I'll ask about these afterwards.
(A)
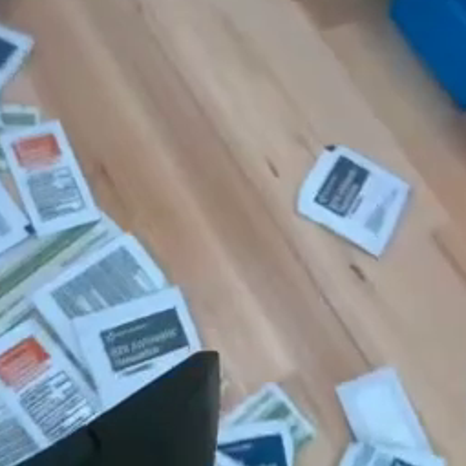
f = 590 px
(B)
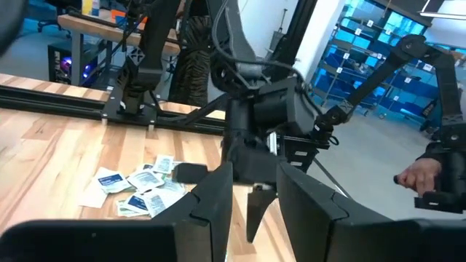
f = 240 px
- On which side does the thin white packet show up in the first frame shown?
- Right.
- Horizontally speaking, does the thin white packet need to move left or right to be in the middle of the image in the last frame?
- Right.
